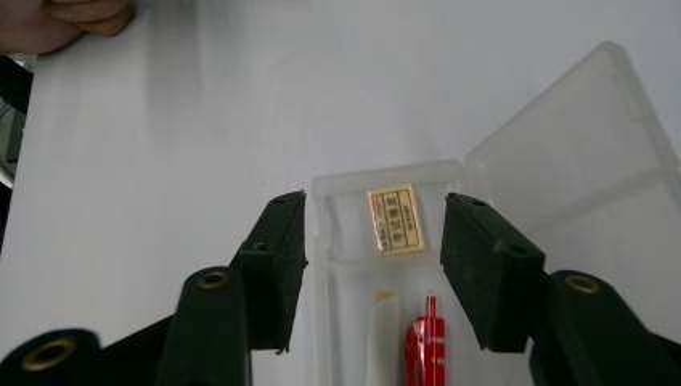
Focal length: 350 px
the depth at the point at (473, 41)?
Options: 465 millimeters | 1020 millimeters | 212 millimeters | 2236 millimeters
212 millimeters
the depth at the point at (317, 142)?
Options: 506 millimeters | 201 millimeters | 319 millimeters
201 millimeters
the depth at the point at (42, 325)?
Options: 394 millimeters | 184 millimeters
184 millimeters
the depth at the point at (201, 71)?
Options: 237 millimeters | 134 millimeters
237 millimeters
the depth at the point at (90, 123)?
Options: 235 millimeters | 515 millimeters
235 millimeters
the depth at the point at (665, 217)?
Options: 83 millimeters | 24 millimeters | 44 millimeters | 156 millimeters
156 millimeters
